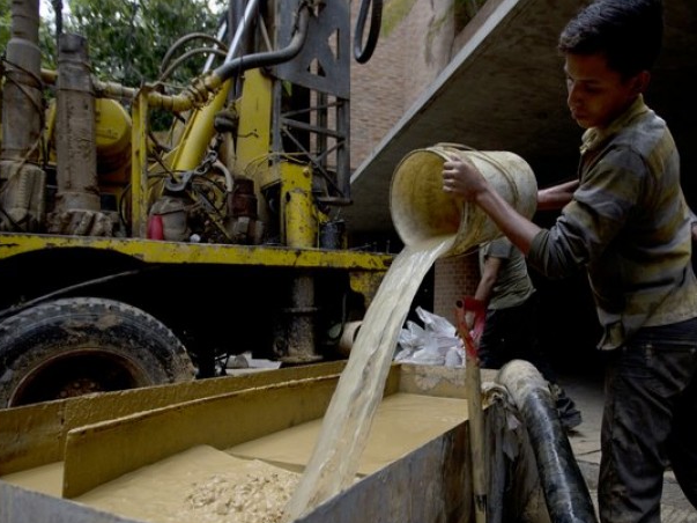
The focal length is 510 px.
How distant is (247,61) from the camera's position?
4695mm

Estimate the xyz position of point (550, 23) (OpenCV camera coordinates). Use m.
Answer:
(1.46, -1.70, 3.62)

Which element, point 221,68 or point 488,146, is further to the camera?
point 488,146

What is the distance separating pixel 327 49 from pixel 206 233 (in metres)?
3.21

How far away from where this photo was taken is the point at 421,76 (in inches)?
415

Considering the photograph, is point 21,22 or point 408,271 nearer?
point 408,271

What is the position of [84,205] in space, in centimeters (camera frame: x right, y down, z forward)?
(-183, -38, 390)

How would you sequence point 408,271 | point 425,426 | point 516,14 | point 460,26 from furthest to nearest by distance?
point 460,26, point 516,14, point 425,426, point 408,271

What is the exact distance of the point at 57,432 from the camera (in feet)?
6.39

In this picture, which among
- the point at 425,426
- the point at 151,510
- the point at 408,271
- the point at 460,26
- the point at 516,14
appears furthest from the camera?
the point at 460,26

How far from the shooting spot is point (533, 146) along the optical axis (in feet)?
20.4

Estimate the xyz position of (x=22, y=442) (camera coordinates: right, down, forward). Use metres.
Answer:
(-1.10, 0.62, 1.87)

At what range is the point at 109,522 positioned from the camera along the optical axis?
95cm

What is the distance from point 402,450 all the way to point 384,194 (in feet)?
26.2

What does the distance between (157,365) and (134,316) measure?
12.6 inches

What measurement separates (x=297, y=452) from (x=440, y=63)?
8.03 metres

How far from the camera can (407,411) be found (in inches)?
103

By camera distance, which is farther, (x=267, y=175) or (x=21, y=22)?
(x=267, y=175)

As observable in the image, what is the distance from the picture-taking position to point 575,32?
1.43 metres

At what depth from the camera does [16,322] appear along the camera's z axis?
3033 millimetres

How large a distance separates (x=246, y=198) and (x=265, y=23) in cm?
313

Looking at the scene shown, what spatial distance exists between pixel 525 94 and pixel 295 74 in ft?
8.81

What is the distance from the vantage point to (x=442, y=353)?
17.8 feet
